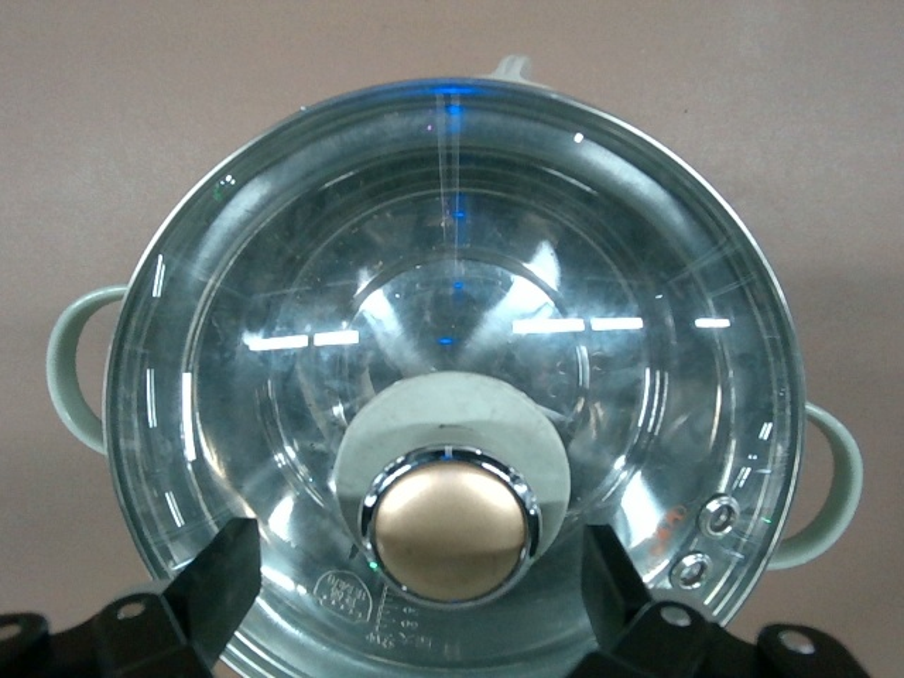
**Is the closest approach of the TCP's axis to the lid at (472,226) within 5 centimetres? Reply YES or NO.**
NO

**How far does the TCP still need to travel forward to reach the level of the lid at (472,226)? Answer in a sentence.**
The forward offset of the lid at (472,226) from the gripper's fingertips along the approach axis is 1.6 inches.

